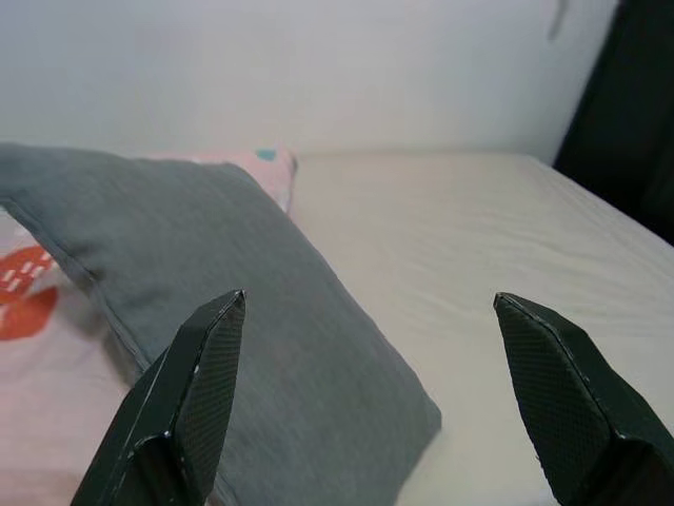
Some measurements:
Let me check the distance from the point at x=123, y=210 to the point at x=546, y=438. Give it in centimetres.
approximately 29.3 centimetres
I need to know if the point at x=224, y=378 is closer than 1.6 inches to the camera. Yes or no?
no
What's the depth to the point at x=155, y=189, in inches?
approximately 13.0 inches
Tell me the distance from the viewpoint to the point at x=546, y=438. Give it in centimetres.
approximately 8.6 centimetres
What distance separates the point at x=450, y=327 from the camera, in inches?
approximately 24.2 inches
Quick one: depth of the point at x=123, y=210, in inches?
approximately 11.7 inches
